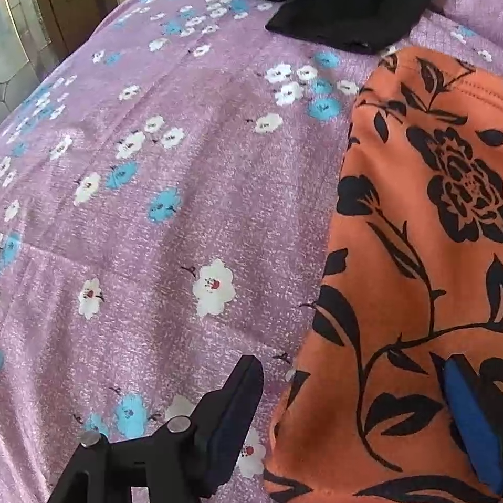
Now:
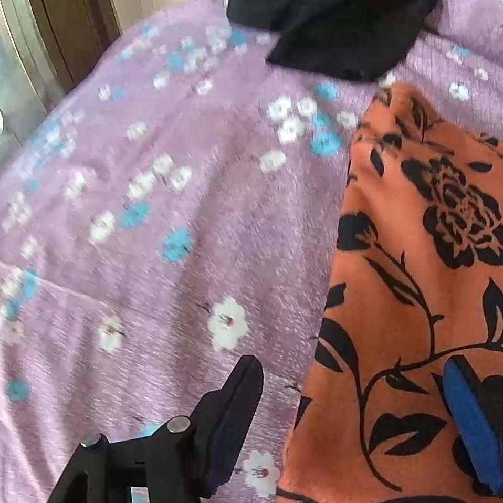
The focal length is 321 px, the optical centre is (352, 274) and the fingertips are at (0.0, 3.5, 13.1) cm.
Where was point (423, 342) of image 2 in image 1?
[424, 318]
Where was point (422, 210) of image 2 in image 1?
[427, 179]
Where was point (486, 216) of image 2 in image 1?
[492, 193]
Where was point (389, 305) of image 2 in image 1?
[390, 276]
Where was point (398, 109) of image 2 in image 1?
[404, 75]
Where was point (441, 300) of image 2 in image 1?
[443, 274]
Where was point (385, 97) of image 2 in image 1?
[391, 63]
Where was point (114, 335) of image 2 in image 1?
[93, 300]
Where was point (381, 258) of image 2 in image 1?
[383, 225]
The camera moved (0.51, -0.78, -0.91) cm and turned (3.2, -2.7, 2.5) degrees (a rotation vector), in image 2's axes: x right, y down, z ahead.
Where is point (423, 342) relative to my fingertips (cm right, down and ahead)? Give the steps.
Same point in image 1: (424, 318)
Lens distortion: small
With the camera's turn undone = (424, 318) rotated by (-3.2, 2.7, -2.5) degrees = (443, 333)
Shift in x = 443 − 423 = 20 px
Pixels from centre = 443 − 352 = 91 px
Depth = (focal length × move right − pixels from centre × move ahead) / shift = (321 × 0.51 − 91 × (-0.91)) / 20 = (163.71 − (-82.81)) / 20 = 246.52 / 20 = 12.3 cm
Right of the camera = (x − centre x) × depth / focal length = (423 − 352) × 12.3 / 321 = 2.7 cm
Down from the camera = (y − centre y) × depth / focal length = (342 − 274) × 12.3 / 321 = 2.6 cm
From the fingertips = (right, down, depth) − fingertips = (2.7, 2.6, 12.3) − (0.0, 3.5, 13.1) = (2.7, -0.9, -0.8) cm
If I closed now, would that point be between the fingertips? maybe
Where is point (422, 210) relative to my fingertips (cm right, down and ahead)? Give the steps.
Same point in image 1: (427, 179)
Lens distortion: too large to triangulate
Estimated depth ≈ 15.1 cm
Right of the camera = (x − centre x) × depth / focal length = (422 − 352) × 15.1 / 321 = 3.3 cm
Down from the camera = (y − centre y) × depth / focal length = (210 − 274) × 15.1 / 321 = -3.0 cm
From the fingertips = (right, down, depth) − fingertips = (3.3, -3.0, 15.1) − (0.0, 3.5, 13.1) = (3.3, -6.5, 2.0) cm
If I closed now, would that point be between the fingertips? no
